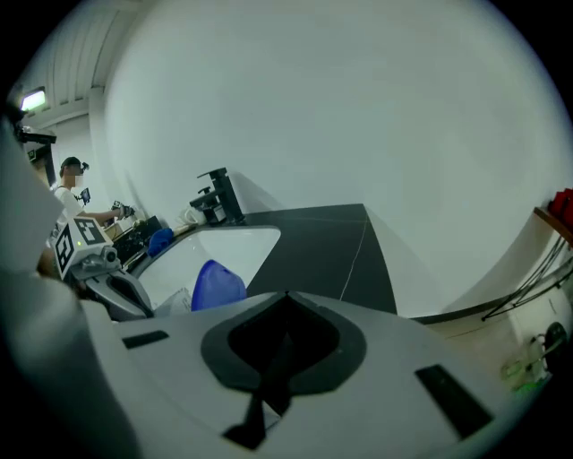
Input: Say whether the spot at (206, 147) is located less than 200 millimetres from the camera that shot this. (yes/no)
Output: no
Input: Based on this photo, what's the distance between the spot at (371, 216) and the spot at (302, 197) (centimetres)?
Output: Somewhere around 21 centimetres.
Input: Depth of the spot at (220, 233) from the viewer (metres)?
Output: It's roughly 0.45 metres from the lens.
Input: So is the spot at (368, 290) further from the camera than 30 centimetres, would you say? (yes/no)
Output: no
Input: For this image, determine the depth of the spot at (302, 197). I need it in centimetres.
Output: I'd say 40 centimetres.
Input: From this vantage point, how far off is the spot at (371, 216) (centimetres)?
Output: The spot at (371, 216) sits about 35 centimetres away.
